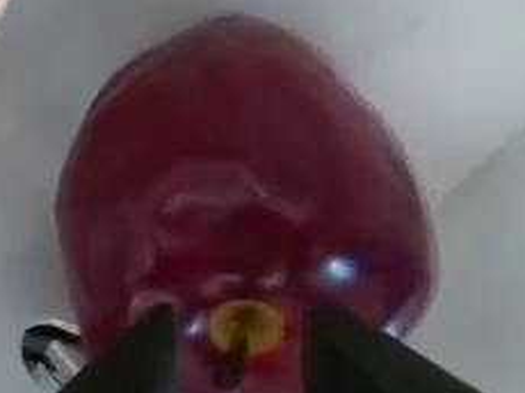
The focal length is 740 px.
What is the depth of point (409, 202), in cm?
13.3
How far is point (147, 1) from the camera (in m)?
0.175
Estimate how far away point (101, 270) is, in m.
0.132
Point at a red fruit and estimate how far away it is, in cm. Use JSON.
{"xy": [245, 215], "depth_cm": 12.2}
